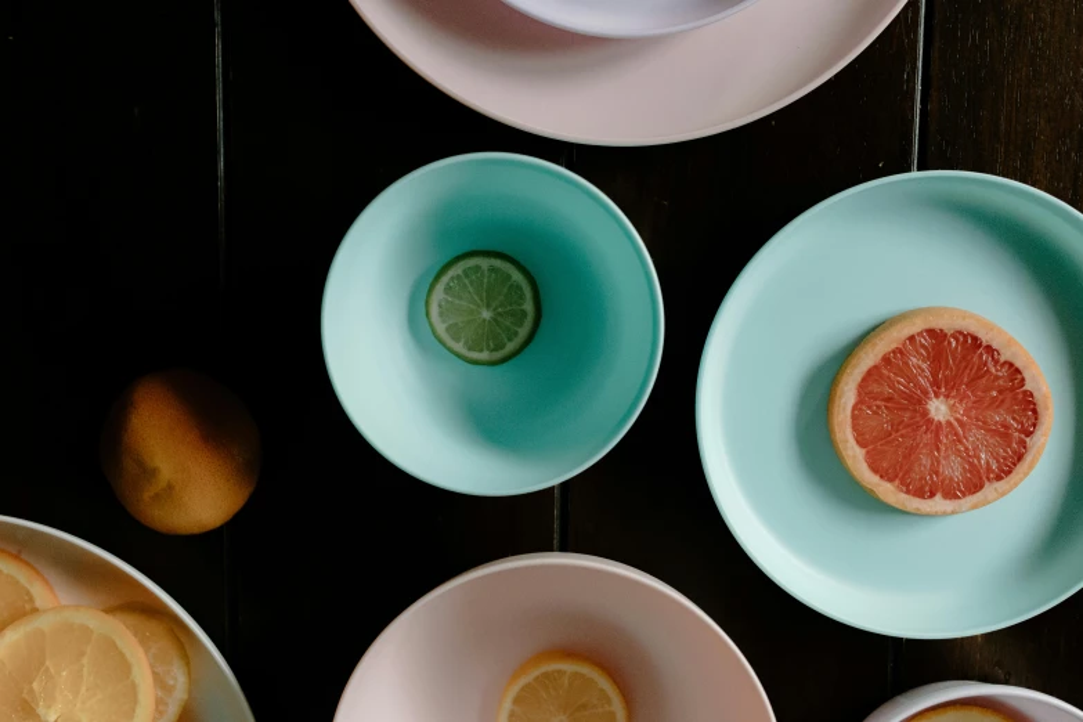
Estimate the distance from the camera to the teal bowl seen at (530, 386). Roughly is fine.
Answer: 53 centimetres
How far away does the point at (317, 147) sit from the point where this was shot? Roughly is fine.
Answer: 53 centimetres
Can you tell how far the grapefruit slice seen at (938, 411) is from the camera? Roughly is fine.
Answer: 52 centimetres
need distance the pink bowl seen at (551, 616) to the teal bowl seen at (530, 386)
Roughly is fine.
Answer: 10 centimetres
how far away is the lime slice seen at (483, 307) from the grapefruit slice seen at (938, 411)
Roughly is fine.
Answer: 21 centimetres
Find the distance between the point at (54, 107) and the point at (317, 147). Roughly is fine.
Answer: 13 centimetres
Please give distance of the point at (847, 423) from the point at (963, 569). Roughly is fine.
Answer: 9 centimetres
